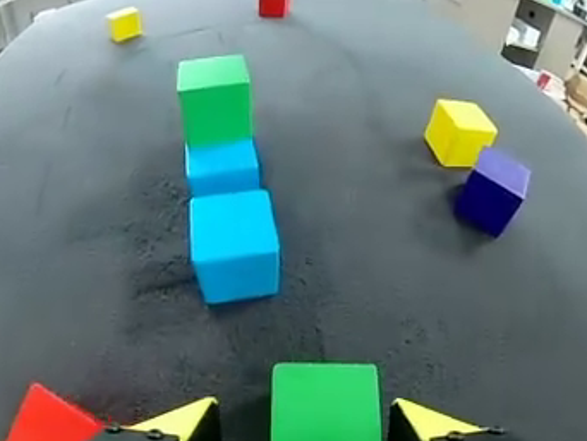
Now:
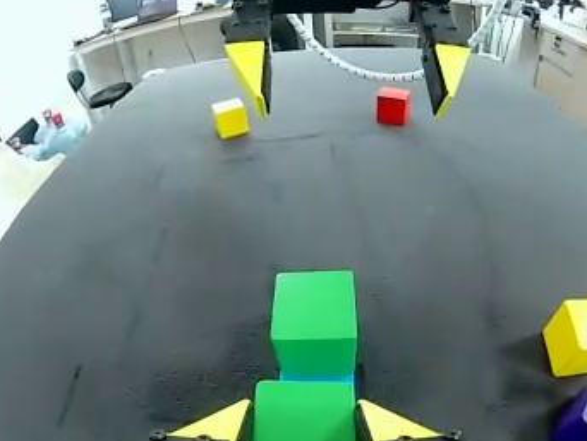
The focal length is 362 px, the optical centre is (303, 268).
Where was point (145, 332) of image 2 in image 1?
[57, 179]
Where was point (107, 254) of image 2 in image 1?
[16, 139]
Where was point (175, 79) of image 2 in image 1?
[67, 13]
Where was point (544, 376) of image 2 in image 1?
[434, 166]
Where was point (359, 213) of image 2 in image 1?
hidden
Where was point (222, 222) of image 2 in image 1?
[122, 92]
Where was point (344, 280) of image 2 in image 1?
[238, 61]
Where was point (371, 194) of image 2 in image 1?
[256, 59]
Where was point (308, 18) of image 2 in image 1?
out of view
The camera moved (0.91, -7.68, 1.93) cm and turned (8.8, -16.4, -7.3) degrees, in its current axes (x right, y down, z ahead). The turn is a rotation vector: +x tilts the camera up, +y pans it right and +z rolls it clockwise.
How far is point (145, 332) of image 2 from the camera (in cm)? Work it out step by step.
Match in image 1: (57, 179)
Lens distortion: too large to triangulate
Estimated depth: about 20.1 cm
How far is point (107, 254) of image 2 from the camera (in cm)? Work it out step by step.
Match in image 1: (16, 139)
Lens distortion: too large to triangulate
Estimated depth: about 25.1 cm
